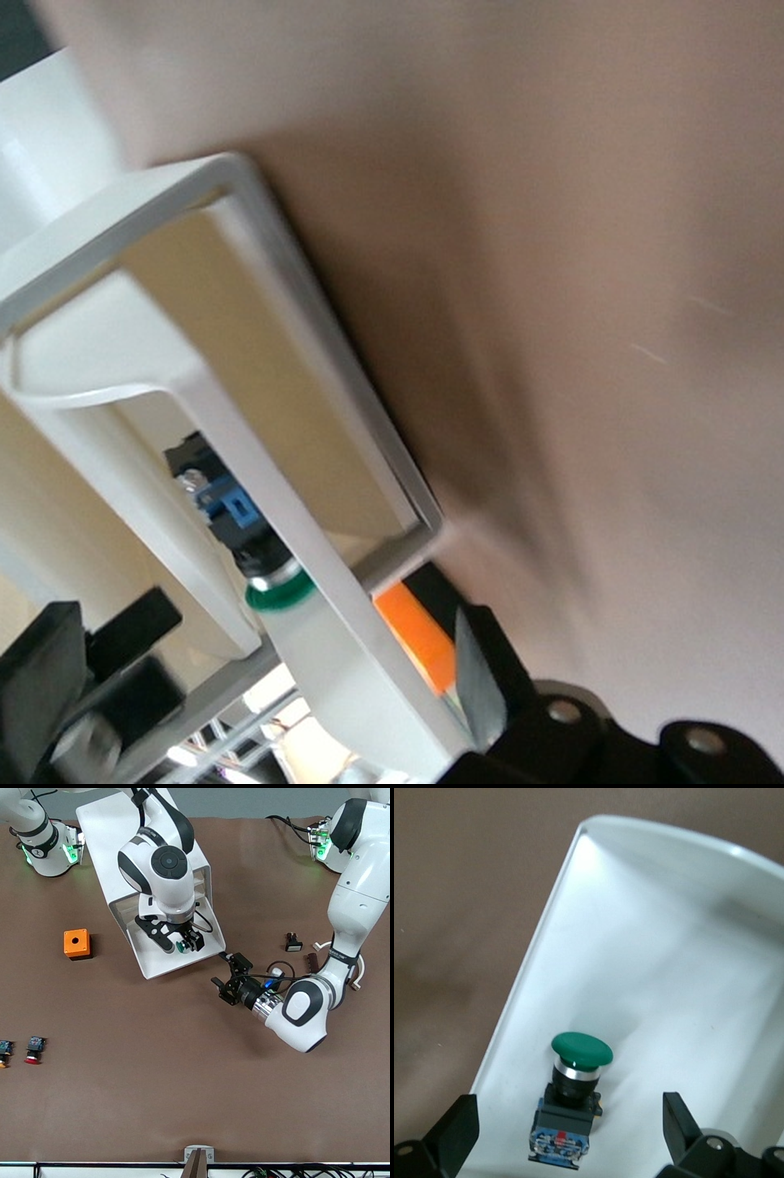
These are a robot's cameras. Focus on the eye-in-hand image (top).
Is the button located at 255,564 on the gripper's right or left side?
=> left
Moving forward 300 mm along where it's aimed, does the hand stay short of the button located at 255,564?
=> No
